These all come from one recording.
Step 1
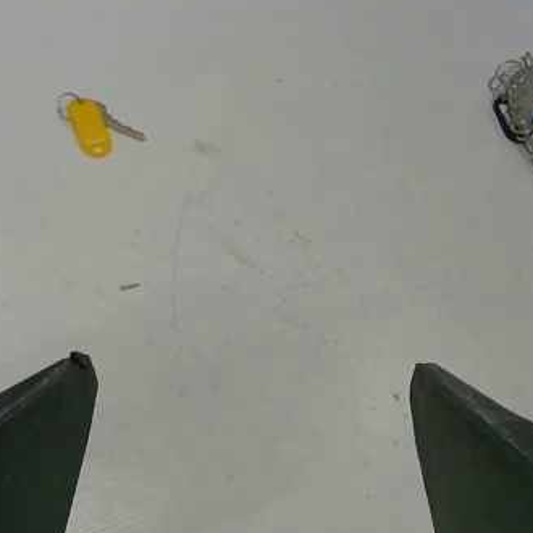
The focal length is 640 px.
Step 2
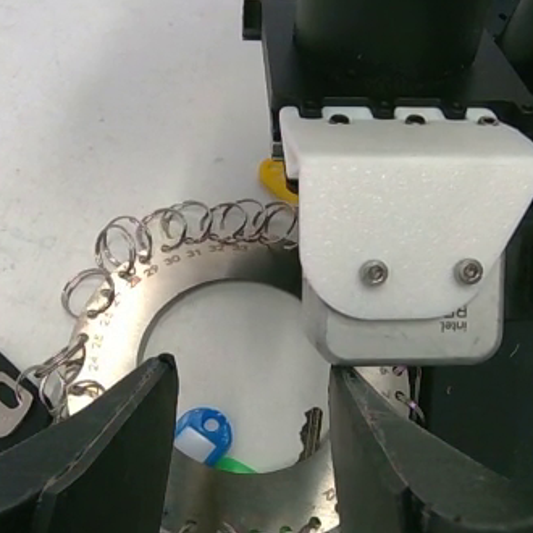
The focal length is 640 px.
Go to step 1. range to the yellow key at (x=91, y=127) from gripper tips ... 13.5 in
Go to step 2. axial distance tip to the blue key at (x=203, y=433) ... 1.4 in
